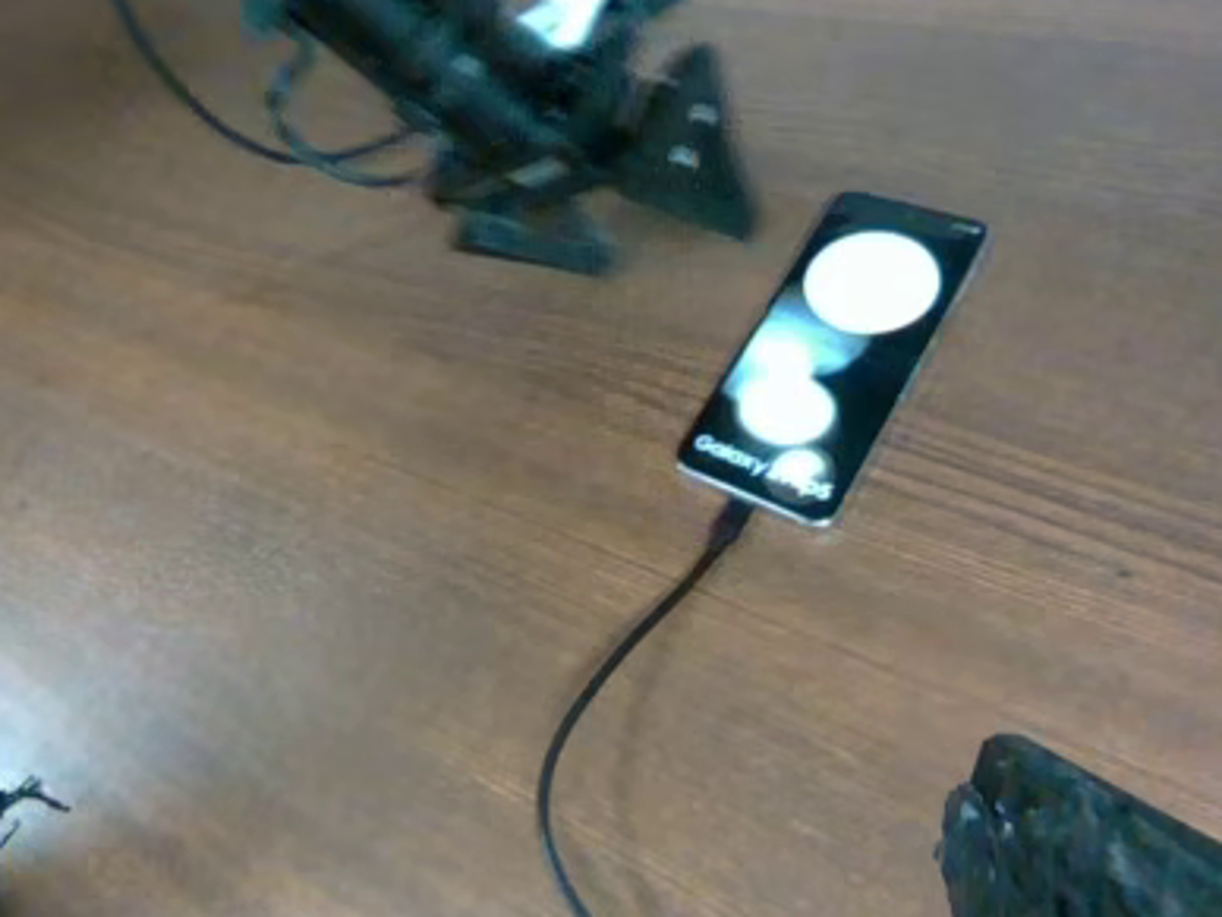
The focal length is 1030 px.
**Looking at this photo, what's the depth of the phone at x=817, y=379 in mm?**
The depth is 439 millimeters.

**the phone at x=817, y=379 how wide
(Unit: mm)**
Roughly 70 millimeters.

